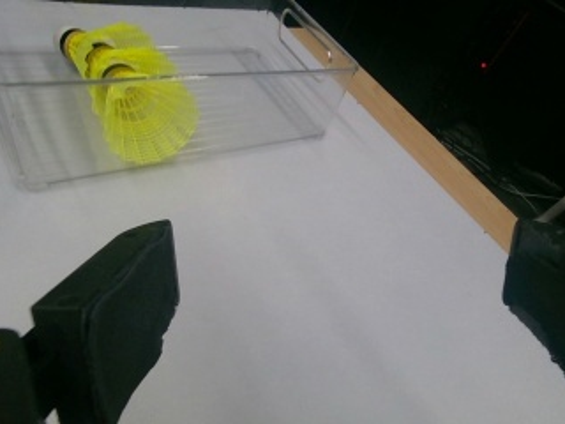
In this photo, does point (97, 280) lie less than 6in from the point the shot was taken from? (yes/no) Yes.
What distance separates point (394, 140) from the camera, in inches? 16.0in.
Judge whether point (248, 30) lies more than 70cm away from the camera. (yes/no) No.
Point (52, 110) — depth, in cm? 21.8cm.
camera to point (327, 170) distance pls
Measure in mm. 344mm.
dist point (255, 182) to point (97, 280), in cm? 24.6cm.
